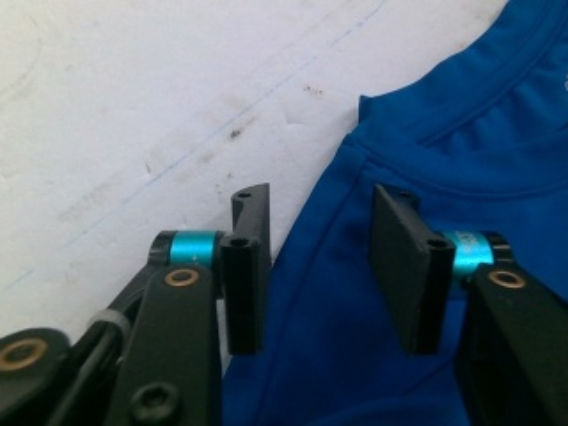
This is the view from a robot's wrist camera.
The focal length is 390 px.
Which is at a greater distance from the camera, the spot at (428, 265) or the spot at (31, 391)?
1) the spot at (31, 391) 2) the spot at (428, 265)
2
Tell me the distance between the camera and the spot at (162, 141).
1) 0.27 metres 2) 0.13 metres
2
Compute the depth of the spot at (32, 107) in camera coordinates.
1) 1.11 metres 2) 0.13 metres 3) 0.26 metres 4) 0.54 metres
2
